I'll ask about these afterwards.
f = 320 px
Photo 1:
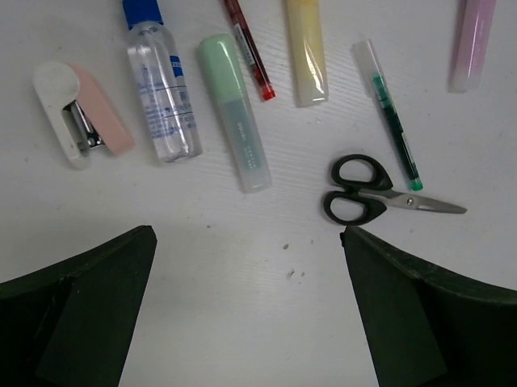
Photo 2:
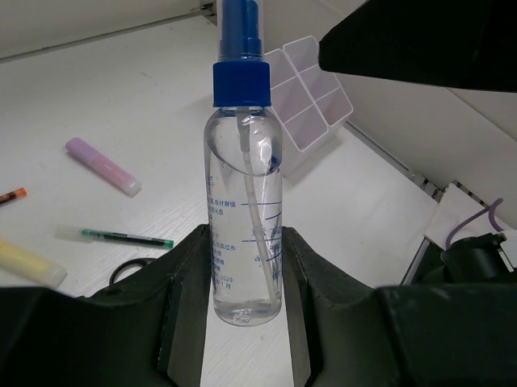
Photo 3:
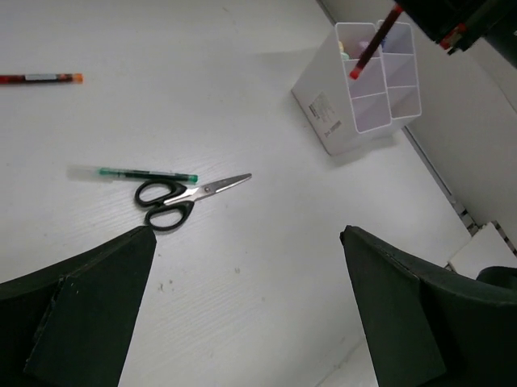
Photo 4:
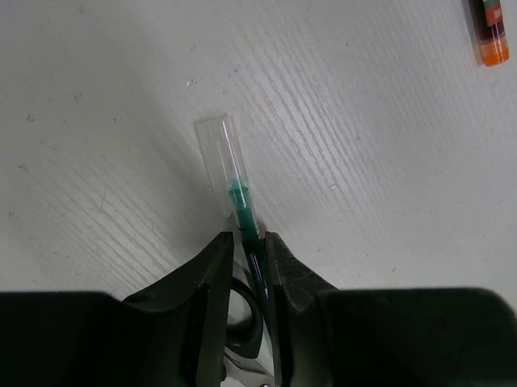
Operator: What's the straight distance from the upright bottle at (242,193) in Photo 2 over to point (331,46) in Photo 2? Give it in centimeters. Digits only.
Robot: 6.8
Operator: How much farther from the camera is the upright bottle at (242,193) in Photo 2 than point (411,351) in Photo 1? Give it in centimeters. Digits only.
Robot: 3.2
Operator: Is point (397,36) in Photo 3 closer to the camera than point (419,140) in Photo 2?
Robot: yes
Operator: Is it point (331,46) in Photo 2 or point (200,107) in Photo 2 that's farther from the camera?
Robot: point (200,107) in Photo 2
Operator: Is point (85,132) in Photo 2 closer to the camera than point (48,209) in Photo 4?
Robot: no
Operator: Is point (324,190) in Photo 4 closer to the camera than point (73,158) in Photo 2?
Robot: yes
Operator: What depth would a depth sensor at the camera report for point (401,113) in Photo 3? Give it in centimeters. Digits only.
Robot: 59.7
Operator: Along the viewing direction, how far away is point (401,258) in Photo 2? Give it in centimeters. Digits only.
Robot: 52.9
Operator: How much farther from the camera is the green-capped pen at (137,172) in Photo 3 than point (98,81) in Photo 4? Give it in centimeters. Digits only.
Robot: 24.7
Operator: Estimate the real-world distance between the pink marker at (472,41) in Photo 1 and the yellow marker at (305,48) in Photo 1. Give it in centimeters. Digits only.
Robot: 15.3
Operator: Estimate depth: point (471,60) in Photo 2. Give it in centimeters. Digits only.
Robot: 13.8
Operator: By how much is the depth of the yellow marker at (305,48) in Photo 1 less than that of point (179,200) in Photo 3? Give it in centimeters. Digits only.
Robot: 14.1
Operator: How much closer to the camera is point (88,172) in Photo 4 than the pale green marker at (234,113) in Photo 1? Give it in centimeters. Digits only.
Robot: 10.6
